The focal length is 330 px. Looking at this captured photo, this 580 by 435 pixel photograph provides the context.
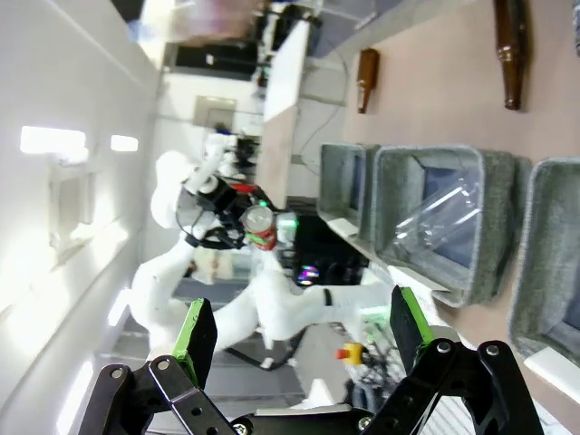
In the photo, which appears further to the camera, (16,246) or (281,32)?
(281,32)

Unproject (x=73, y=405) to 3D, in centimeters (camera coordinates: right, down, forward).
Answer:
(-199.7, 167.8, 225.8)

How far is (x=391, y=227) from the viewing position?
2.152 ft

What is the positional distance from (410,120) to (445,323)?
0.448m

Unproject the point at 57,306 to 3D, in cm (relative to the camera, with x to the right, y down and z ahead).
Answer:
(-201.7, 71.8, 231.4)

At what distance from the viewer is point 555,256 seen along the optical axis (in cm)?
30.3

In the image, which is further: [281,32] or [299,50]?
[281,32]

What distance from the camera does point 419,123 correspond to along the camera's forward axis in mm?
665

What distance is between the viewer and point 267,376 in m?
3.866

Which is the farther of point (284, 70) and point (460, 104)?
point (284, 70)

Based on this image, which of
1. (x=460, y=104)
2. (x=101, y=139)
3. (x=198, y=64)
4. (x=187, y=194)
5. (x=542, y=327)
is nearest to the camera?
(x=542, y=327)

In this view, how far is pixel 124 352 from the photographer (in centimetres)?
347.4

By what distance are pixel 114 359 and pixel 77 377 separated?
74.2 cm

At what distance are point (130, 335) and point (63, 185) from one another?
2238 millimetres

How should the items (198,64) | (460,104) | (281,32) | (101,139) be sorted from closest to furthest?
(460,104) → (101,139) → (281,32) → (198,64)

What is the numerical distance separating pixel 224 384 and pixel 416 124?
3787 mm

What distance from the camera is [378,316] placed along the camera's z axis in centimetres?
93.9

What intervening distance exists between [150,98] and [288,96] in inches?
147.34

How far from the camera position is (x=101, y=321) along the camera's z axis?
3.346 m

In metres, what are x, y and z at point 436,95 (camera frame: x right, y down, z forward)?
(0.301, -0.264, 0.601)

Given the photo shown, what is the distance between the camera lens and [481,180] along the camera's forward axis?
360mm

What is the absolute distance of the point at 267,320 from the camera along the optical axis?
2.891 ft

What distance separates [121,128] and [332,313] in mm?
3892
